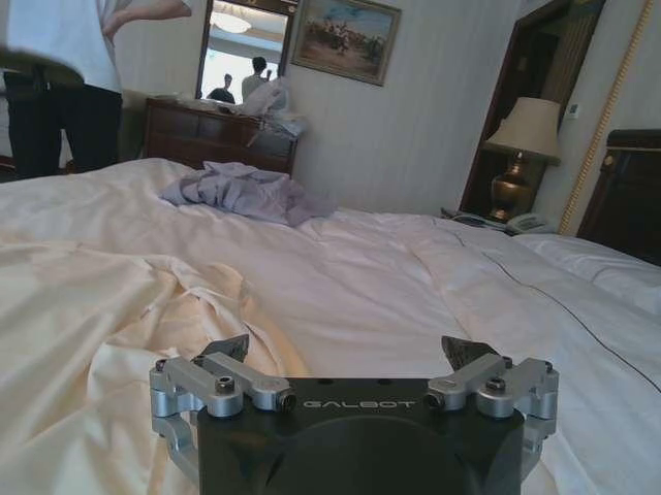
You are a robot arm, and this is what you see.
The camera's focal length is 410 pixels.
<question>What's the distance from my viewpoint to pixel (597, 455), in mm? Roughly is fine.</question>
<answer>403 millimeters.</answer>
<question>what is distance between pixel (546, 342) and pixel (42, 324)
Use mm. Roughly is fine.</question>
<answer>Somewhere around 656 millimeters.</answer>
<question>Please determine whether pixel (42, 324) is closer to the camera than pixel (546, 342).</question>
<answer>yep</answer>
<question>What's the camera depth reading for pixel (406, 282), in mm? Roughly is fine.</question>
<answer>About 865 millimeters.</answer>
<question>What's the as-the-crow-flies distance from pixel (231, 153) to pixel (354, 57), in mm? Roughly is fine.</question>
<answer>Close to 1324 millimeters.</answer>
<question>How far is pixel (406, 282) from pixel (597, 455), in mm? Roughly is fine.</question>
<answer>Close to 493 millimeters.</answer>
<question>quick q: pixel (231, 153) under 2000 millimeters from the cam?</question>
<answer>nope</answer>
